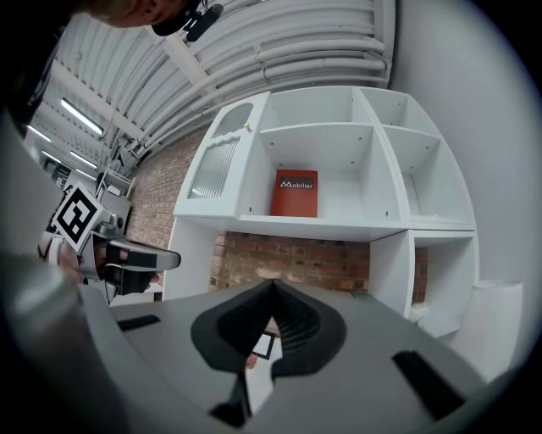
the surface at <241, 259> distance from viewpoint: 63 centimeters.
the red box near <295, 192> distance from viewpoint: 48 centimeters.
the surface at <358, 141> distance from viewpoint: 36 centimeters.
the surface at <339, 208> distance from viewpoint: 49 centimeters.
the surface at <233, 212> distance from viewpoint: 32 centimeters.
